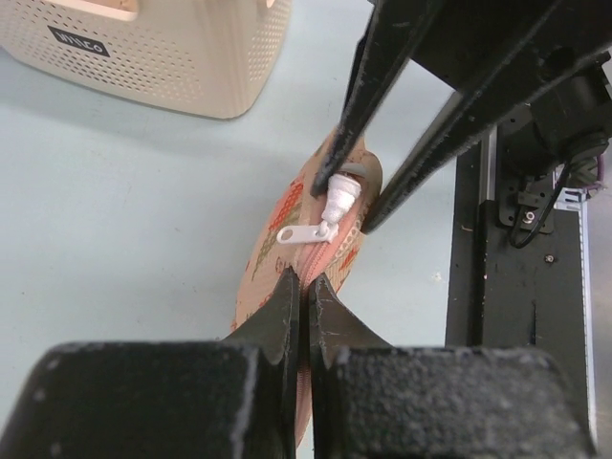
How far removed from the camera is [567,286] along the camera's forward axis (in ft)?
1.419

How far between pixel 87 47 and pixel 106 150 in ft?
0.389

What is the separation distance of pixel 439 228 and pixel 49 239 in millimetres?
456

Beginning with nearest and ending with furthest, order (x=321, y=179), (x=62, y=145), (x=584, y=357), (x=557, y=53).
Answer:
(x=557, y=53) → (x=321, y=179) → (x=584, y=357) → (x=62, y=145)

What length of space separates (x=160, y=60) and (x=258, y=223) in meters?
0.199

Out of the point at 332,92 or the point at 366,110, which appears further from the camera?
the point at 332,92

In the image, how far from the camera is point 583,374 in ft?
1.328

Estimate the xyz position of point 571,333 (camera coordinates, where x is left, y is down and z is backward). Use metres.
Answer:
(-0.295, 0.113, -0.416)

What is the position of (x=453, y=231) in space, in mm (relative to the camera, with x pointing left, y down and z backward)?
(-177, -1, -456)

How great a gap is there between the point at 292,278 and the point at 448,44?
0.106 m

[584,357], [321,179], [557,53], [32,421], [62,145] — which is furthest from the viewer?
[62,145]

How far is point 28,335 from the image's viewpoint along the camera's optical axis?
392 millimetres

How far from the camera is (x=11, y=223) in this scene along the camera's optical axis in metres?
0.425

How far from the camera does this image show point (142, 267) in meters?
0.419

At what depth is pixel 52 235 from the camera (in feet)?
1.391

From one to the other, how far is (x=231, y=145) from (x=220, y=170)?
0.036 metres

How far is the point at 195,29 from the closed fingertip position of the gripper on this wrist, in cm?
28.5

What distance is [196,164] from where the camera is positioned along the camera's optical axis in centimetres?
45.8

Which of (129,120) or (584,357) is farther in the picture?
(129,120)

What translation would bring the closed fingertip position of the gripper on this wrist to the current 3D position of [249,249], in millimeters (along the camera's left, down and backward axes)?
(68, 1, -282)

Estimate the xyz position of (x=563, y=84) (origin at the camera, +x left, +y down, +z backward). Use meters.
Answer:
(-0.249, -0.145, -0.361)

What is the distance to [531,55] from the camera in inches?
4.27

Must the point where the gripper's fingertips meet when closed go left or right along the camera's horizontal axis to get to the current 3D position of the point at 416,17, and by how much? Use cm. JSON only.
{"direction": "right", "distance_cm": 3.5}

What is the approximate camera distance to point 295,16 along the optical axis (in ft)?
1.752

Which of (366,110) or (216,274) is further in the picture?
(216,274)

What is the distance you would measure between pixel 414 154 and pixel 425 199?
343 mm

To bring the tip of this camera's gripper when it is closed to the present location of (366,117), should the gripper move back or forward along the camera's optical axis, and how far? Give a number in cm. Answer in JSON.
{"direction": "back", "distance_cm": 1.8}
